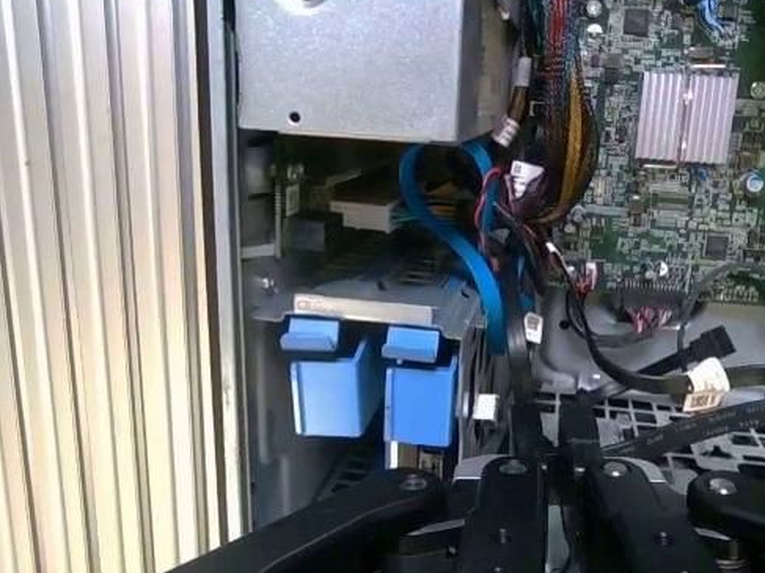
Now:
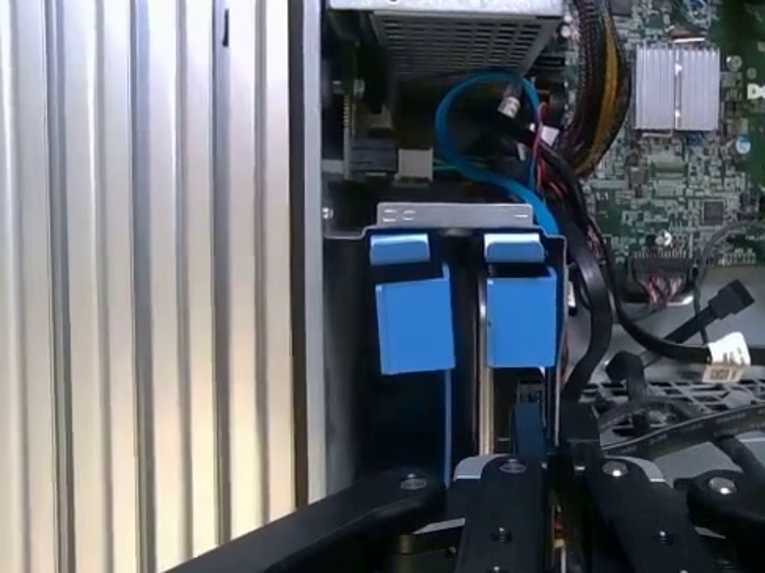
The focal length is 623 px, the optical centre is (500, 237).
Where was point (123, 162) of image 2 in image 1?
[168, 152]
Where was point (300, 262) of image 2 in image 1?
[219, 347]
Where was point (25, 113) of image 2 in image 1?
[89, 105]
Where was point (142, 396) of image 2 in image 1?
[188, 352]
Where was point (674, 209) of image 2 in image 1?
[674, 240]
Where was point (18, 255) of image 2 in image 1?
[89, 226]
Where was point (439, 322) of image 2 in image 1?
[347, 398]
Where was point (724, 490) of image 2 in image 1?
on the gripper
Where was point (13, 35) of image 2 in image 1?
[77, 33]
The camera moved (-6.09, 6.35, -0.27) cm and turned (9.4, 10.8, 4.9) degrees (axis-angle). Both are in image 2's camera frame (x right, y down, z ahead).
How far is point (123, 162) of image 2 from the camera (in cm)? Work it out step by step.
In image 1: (168, 152)
Lens distortion: small
Corrected for the turn = (168, 152) rotated by (-9.4, -10.8, -4.9) degrees = (-2, 288)
Shift in y = 288 - 162 = 126 px
Pixels from centre = 288 - 237 = 51 px
Depth = (focal length * move down - pixels from centre * move ahead) / shift = (623 * 6.35 - 51 * (-0.27)) / 126 = (3956.05 - (-13.77)) / 126 = 3969.82 / 126 = 31.5 cm
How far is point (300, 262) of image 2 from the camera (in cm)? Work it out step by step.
In image 1: (219, 347)
Lens distortion: small
Corrected for the turn = (219, 347) rotated by (-9.4, -10.8, -4.9) degrees = (60, 510)
Shift in y = 510 - 262 = 248 px
Pixels from centre = 510 - 237 = 273 px
Depth = (focal length * move down - pixels from centre * move ahead) / shift = (623 * 6.35 - 273 * (-0.27)) / 248 = (3956.05 - (-73.71)) / 248 = 4029.76 / 248 = 16.2 cm
